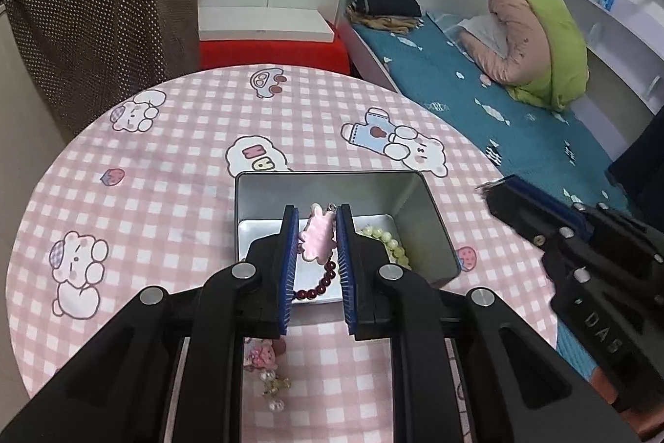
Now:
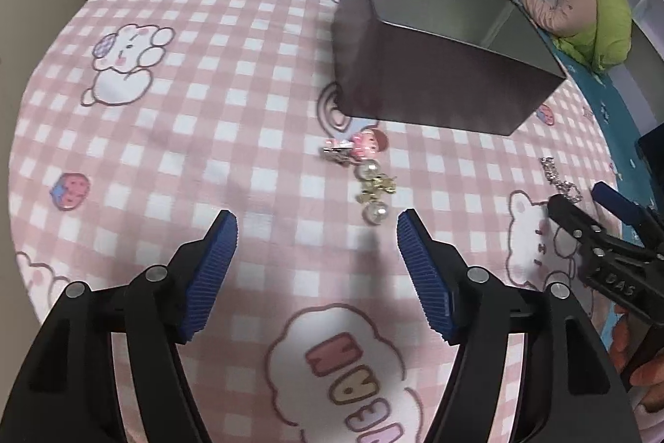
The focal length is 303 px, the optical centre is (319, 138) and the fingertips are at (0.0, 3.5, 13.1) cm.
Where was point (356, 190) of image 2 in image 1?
[260, 389]
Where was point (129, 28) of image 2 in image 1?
[72, 236]
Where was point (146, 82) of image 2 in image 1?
[96, 300]
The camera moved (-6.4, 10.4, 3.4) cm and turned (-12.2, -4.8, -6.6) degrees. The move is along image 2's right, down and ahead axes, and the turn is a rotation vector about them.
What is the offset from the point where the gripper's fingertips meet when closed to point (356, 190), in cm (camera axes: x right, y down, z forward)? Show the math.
Match in image 1: (260, 389)
Lens distortion: too large to triangulate
Depth by eye ≈ 15.6 cm
Right of the camera = (x - centre x) × depth / focal length = (356 - 319) × 15.6 / 303 = 1.9 cm
Down from the camera = (y - centre y) × depth / focal length = (190 - 138) × 15.6 / 303 = 2.7 cm
From the fingertips = (right, down, depth) - fingertips = (1.9, 2.7, 15.6) - (0.0, 3.5, 13.1) = (1.9, -0.8, 2.5) cm
Between the fingers? no
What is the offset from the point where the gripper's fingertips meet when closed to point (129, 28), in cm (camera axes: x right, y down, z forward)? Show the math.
Match in image 1: (72, 236)
Lens distortion: too large to triangulate
Depth by eye ≈ 18.9 cm
Right of the camera ≈ -14.7 cm
Down from the camera ≈ -8.6 cm
From the fingertips = (right, down, depth) - fingertips = (-14.7, -8.6, 18.9) - (0.0, 3.5, 13.1) = (-14.7, -12.1, 5.8) cm
Between the fingers? no
